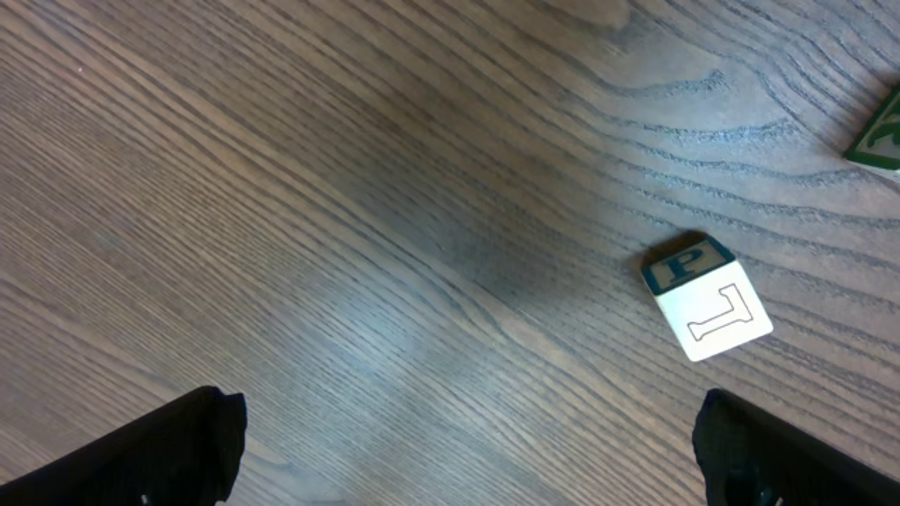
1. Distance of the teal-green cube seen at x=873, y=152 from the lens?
around 146 millimetres
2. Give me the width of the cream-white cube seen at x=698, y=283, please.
around 29 millimetres
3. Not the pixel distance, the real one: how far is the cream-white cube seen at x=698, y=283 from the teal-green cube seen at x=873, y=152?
around 68 millimetres
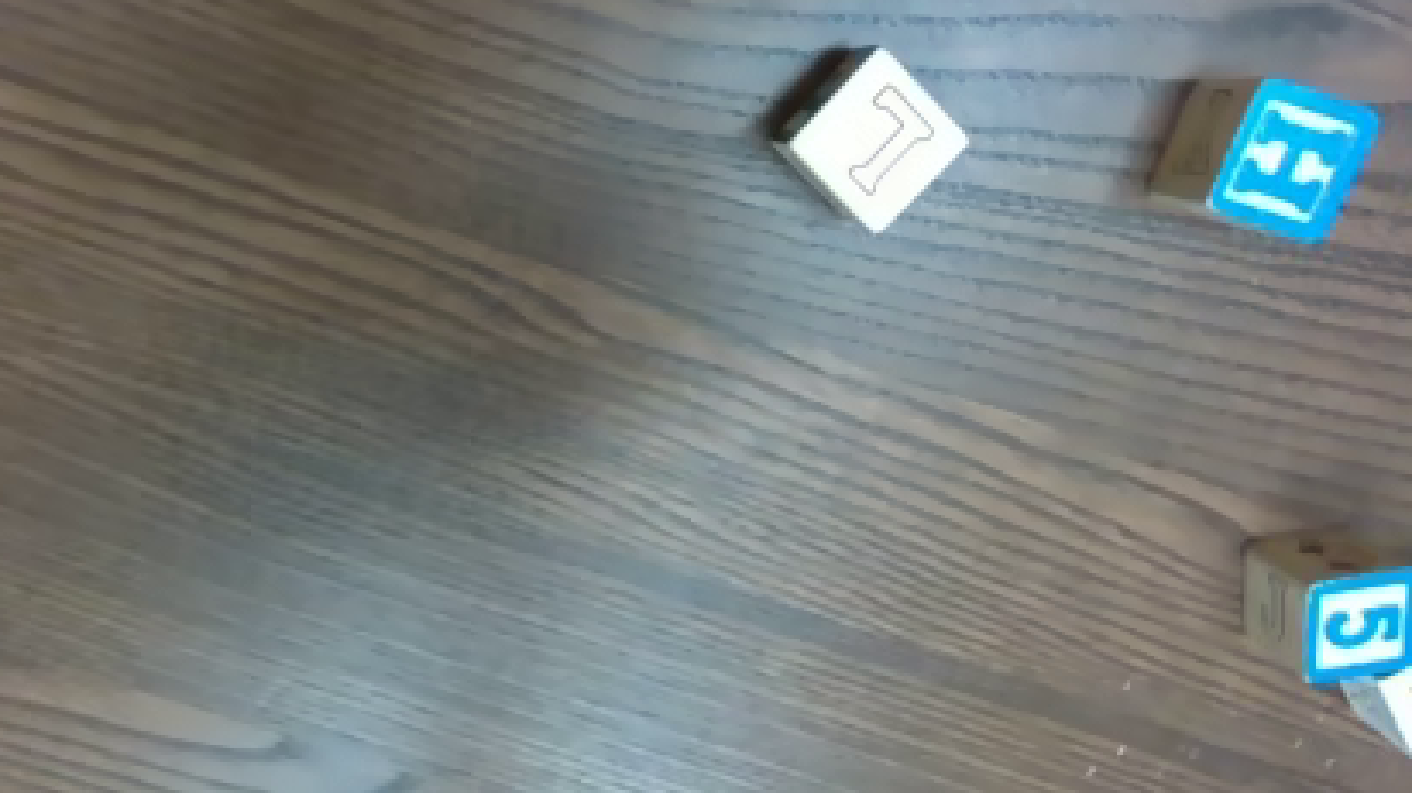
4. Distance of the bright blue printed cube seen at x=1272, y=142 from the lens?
around 251 millimetres
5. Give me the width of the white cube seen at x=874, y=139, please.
around 33 millimetres
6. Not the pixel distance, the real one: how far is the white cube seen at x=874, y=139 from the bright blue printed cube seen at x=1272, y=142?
around 91 millimetres
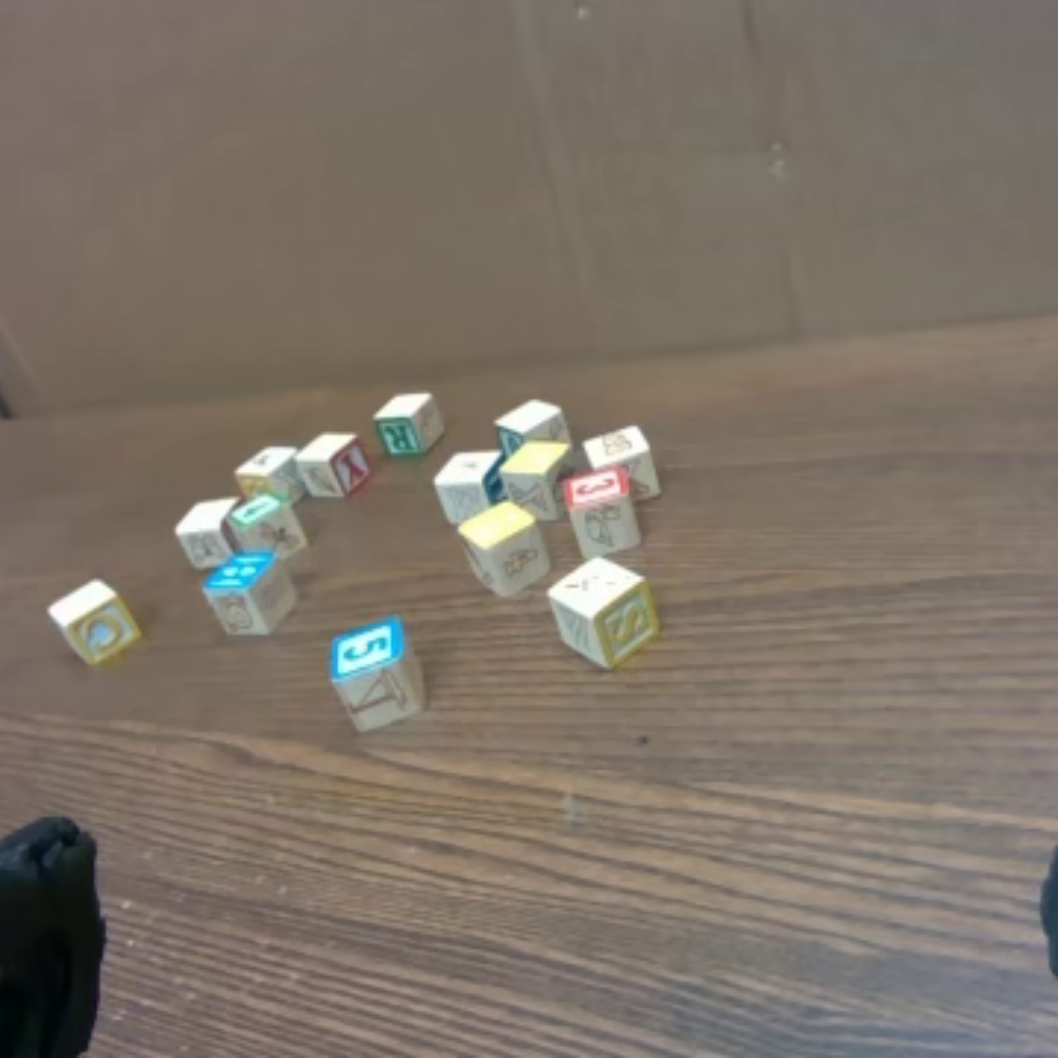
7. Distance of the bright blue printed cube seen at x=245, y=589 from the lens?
around 474 millimetres
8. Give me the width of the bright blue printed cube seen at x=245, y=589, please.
around 41 millimetres
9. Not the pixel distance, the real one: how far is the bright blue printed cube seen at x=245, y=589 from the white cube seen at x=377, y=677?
around 122 millimetres
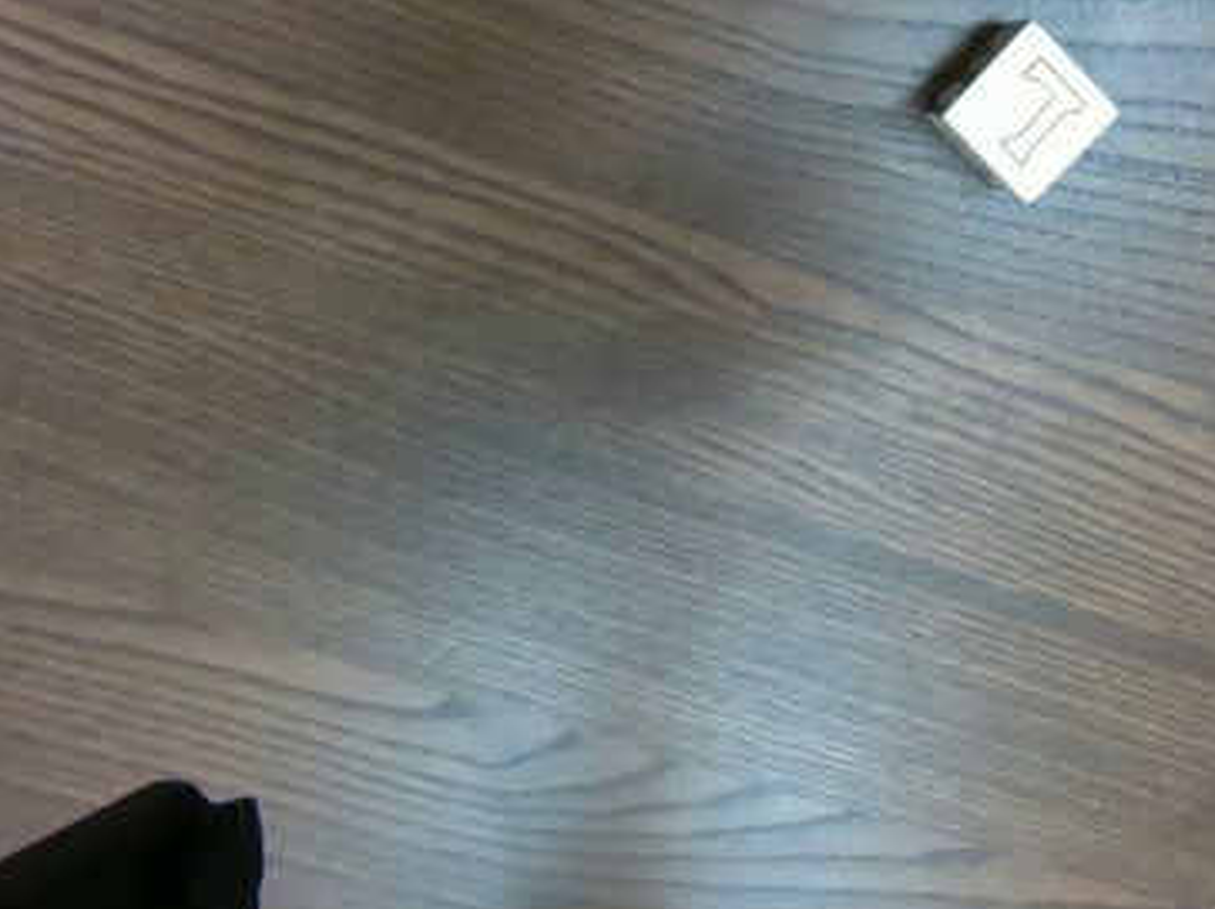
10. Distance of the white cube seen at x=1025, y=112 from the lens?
around 253 millimetres
